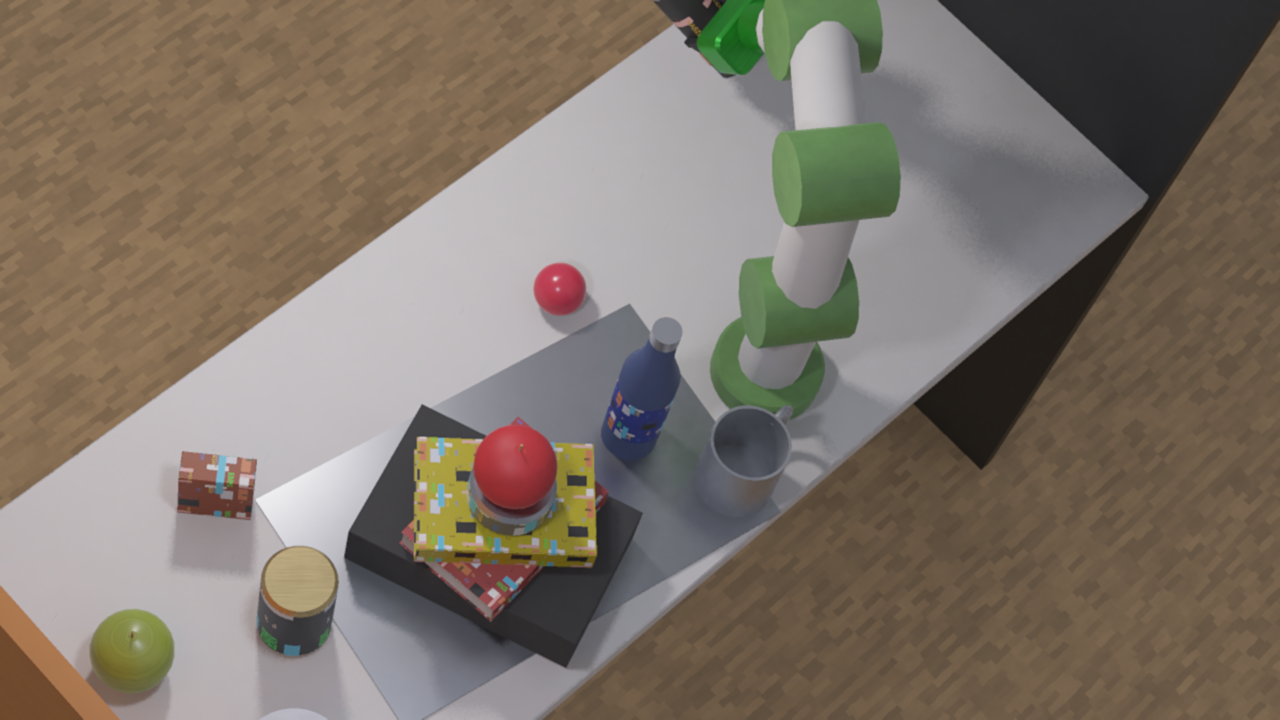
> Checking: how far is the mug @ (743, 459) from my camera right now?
2.81 m
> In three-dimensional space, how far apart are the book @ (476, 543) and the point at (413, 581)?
0.11 m
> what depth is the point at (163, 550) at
2.66 m
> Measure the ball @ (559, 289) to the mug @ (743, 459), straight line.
0.26 m
